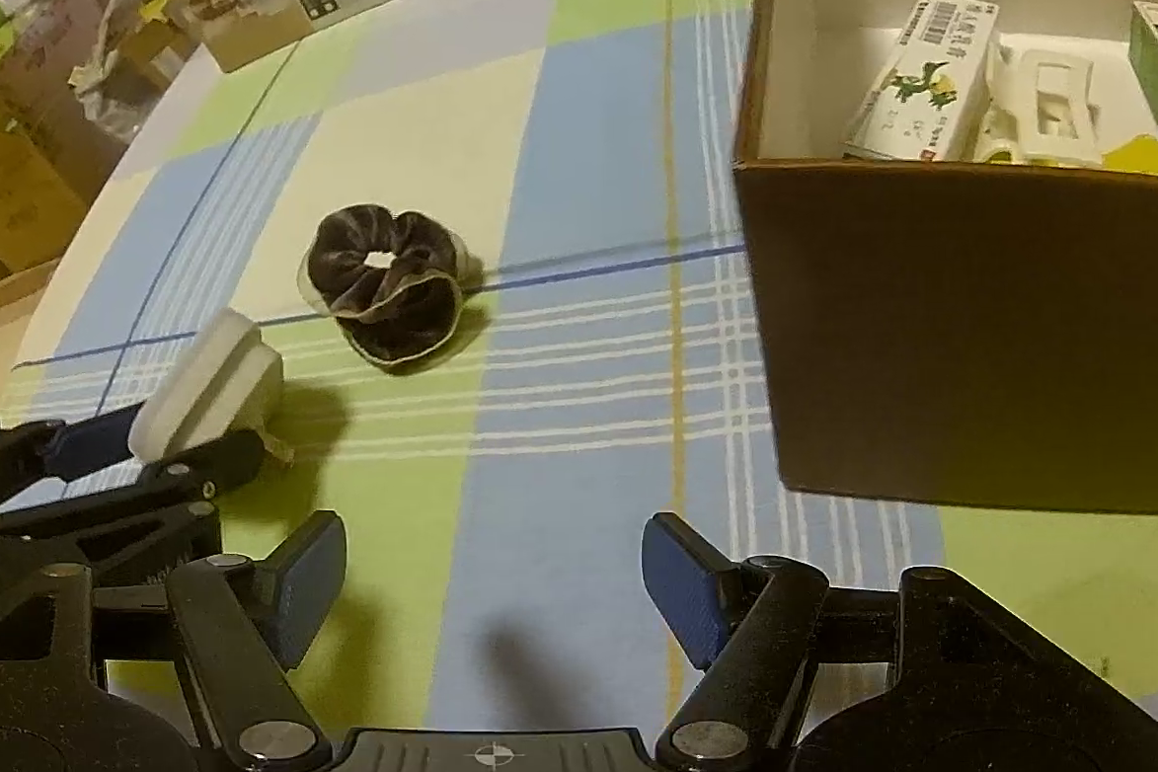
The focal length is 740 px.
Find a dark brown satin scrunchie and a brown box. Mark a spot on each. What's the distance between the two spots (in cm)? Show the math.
Dark brown satin scrunchie: at (387, 275), depth: about 27.2 cm
Brown box: at (1024, 338), depth: about 11.5 cm
Difference in the image plane: about 14.3 cm
Depth difference = 27.2 - 11.5 = 15.7 cm
Straight-line distance = sqrt(difference in the image plane^2 + depth difference^2) = sqrt(14.3^2 + 15.7^2) = 21.2 cm
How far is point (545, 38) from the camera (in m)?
0.398
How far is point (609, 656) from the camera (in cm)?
18.9
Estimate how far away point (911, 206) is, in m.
0.104
